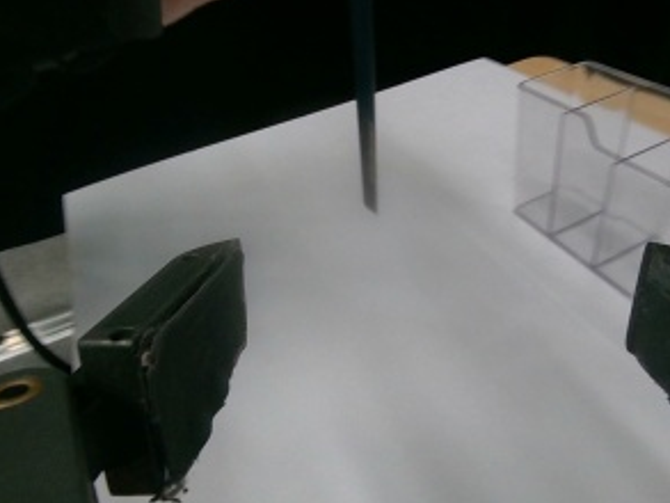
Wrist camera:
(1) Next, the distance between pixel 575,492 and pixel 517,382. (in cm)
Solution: 6.1 centimetres.
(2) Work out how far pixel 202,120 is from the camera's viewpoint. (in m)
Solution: 1.279 metres.
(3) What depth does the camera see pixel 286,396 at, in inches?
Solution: 11.2 inches.
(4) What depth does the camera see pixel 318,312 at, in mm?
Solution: 329 millimetres.
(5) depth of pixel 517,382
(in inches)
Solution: 10.2 inches.
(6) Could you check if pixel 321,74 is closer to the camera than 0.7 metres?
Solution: No.
